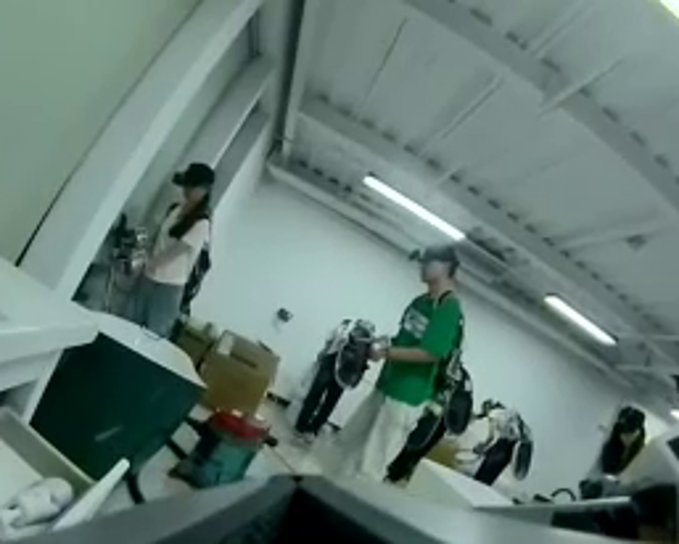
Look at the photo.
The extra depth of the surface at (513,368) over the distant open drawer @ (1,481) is 383cm.
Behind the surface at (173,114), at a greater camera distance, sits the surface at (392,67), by 103cm.
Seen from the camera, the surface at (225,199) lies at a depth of 348cm.
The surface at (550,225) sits 361cm from the camera.
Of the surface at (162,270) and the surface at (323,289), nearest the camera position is the surface at (162,270).
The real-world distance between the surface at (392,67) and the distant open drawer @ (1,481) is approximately 302cm.
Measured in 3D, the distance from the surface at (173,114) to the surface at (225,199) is 184cm.
